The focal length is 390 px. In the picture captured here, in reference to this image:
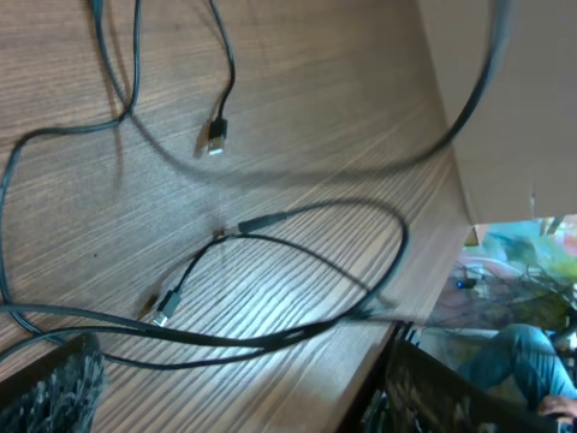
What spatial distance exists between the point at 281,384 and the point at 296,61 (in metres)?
0.313

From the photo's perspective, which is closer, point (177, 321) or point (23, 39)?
point (23, 39)

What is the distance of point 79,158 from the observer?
22.1 centimetres

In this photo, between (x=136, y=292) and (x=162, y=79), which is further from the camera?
(x=162, y=79)

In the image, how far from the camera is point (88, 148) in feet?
0.741

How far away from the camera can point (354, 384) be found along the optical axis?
0.431 m

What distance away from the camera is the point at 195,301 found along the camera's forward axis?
0.277 metres

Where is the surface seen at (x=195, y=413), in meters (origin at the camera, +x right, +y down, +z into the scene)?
(-0.066, 0.138, 0.268)

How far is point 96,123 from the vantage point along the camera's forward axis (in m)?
0.232

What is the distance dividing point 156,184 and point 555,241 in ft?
7.990

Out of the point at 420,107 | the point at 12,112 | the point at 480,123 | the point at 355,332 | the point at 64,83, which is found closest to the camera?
the point at 12,112

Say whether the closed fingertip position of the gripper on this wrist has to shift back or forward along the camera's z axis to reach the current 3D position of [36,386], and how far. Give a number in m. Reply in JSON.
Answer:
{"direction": "back", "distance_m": 0.031}

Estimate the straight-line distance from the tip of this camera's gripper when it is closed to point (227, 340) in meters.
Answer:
0.216

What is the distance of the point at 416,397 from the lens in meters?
0.085

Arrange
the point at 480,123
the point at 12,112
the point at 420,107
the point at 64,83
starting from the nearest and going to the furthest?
the point at 12,112 → the point at 64,83 → the point at 420,107 → the point at 480,123

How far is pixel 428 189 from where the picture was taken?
2.165ft

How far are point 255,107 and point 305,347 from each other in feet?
0.744

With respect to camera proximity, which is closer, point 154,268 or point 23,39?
point 23,39

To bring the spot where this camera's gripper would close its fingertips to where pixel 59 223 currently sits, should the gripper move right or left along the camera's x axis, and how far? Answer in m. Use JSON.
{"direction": "left", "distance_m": 0.120}

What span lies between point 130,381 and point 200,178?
0.483ft

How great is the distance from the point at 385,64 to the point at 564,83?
0.991ft

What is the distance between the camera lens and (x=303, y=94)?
408 mm

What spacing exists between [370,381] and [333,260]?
0.515ft

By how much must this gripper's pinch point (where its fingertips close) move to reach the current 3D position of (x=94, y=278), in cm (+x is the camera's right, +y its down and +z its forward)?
(-10.6, 0.3, 12.7)

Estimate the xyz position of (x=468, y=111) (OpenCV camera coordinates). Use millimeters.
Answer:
(324, -191, 740)

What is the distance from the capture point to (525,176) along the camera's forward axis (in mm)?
736

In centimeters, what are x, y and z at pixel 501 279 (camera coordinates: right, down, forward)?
(124.3, 37.1, 240.1)
